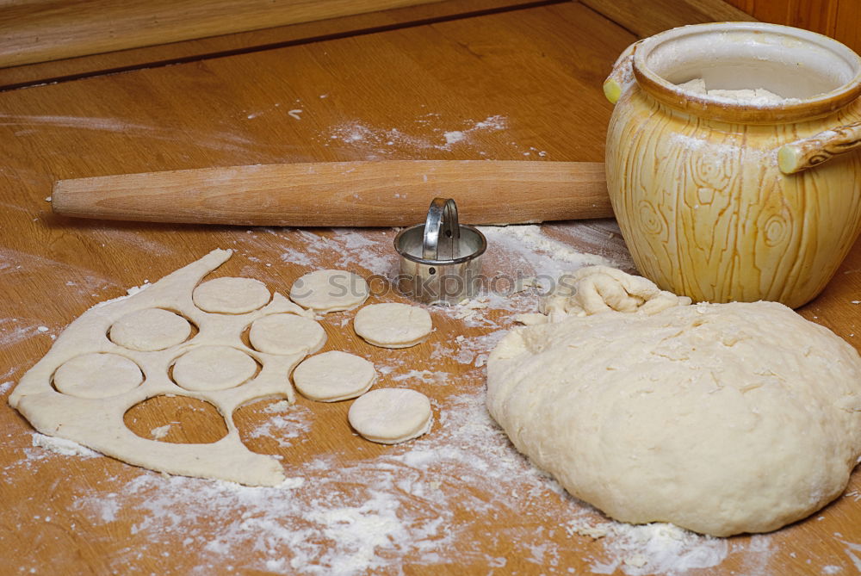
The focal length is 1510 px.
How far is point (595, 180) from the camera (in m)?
1.033
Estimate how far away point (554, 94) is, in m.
1.246
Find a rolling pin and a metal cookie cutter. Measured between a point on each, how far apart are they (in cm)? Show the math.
Rolling pin: pixel (343, 195), depth ~ 102.8 cm
Metal cookie cutter: pixel (440, 257), depth ~ 98.9 cm
Gap across the image ~ 7.8 cm
Depth gap = 102.8 - 98.9 = 3.9 cm
Distance = sqrt(gap across the image**2 + depth gap**2) = sqrt(7.8**2 + 3.9**2) = 8.7 cm
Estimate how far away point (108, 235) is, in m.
1.048
